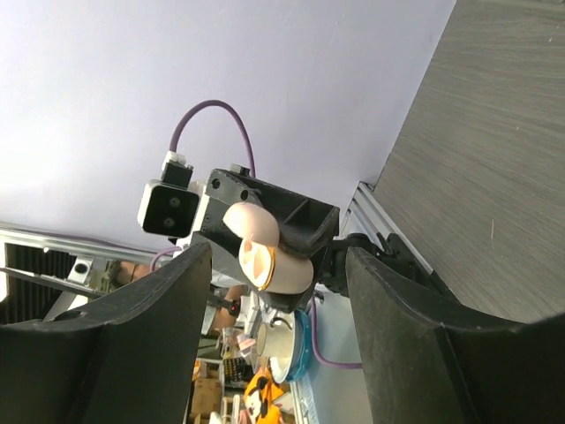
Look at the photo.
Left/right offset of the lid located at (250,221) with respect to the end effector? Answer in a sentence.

Measured sideways from the fingers, the position of the lid located at (250,221) is 14 mm left.

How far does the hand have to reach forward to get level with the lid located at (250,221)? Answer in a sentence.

The fingertips would draw even with the lid located at (250,221) after a forward move of 25 mm.

